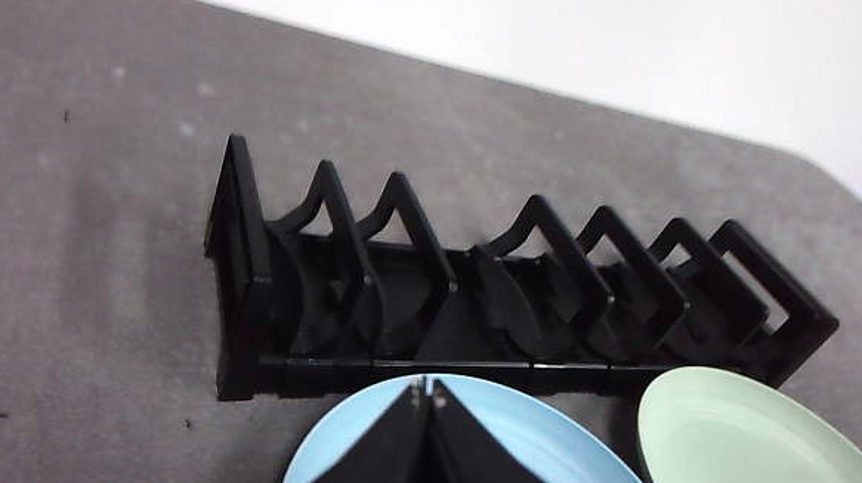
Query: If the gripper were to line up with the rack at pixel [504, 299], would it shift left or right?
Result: right
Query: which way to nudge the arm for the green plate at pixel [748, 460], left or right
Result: right
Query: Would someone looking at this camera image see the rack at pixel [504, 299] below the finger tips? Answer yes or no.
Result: no
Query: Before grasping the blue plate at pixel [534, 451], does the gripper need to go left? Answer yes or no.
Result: no
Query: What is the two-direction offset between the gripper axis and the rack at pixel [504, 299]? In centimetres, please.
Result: right: 5.0 cm, down: 10.2 cm
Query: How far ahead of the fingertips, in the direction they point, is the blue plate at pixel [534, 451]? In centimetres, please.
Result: about 20.0 cm
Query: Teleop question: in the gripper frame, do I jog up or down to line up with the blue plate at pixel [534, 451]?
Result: down
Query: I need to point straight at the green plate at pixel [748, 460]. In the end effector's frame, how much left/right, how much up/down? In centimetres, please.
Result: right: 20.7 cm, down: 19.9 cm
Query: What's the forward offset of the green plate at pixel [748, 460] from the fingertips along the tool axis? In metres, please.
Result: about 0.260 m
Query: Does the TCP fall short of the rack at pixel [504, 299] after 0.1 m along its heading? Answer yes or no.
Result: yes
